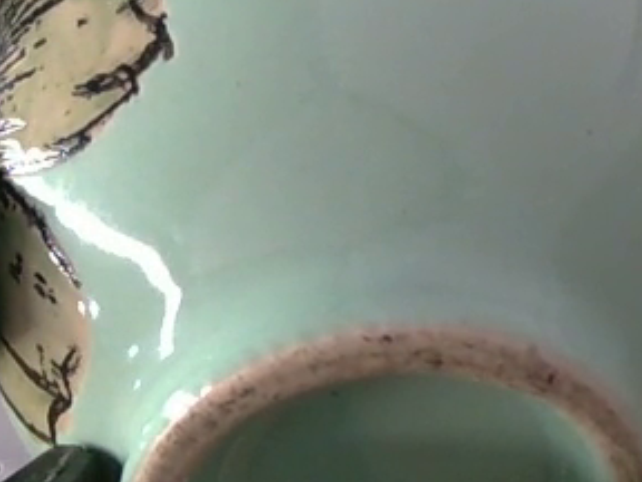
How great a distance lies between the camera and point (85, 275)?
8.5cm

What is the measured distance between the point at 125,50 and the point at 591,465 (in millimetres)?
61

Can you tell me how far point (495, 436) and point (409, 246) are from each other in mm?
24

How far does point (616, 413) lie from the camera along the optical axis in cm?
7.9

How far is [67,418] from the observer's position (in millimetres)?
93

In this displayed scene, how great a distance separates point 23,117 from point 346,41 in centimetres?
3.6

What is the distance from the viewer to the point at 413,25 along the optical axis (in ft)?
0.27

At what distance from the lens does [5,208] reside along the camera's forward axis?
0.09 meters

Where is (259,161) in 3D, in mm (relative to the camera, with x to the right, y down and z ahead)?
(-6, -7, 79)

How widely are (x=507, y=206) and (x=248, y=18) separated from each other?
0.03 metres

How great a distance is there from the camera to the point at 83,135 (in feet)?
0.28

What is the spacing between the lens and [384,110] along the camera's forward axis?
0.262 feet

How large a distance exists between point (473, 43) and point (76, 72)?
0.04m

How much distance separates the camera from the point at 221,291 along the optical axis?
7.8 cm

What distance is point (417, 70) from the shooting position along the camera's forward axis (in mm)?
81

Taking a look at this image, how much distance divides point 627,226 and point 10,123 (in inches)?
2.58

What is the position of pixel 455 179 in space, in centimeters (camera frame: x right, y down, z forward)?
(1.2, -0.6, 7.9)

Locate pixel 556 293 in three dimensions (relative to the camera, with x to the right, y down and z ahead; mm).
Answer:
(22, 5, 80)
